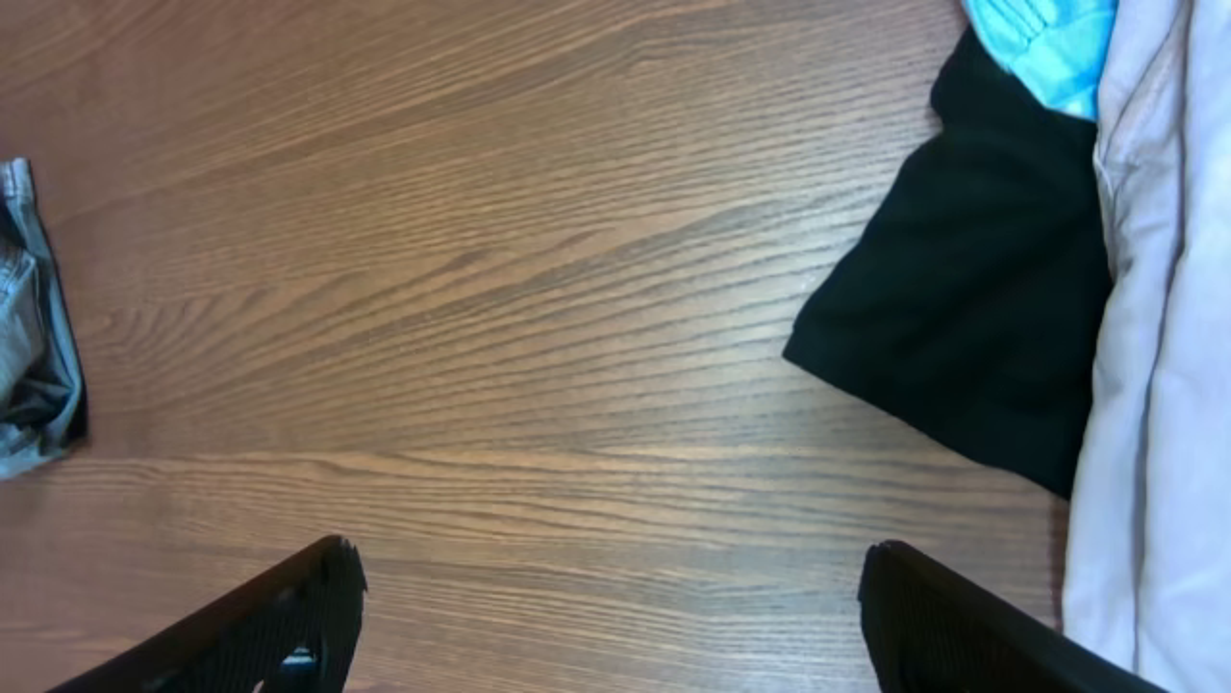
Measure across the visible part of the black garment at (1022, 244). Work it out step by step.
Real size ≈ 13.7 cm
Opposite edges: (920, 430), (1090, 123)
Apparent size = √((1090 - 920)² + (430 - 123)²) = 351 px
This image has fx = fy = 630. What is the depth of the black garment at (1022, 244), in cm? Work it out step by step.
Distance from the camera = focal length × real size / apparent size = 630 × 13.7 / 351 = 24.6 cm
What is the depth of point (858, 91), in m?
0.282
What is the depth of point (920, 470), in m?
0.286
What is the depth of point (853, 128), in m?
0.284
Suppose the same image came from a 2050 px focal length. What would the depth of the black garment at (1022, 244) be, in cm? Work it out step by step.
Distance from the camera = focal length × real size / apparent size = 2050 × 13.7 / 351 = 80.0 cm
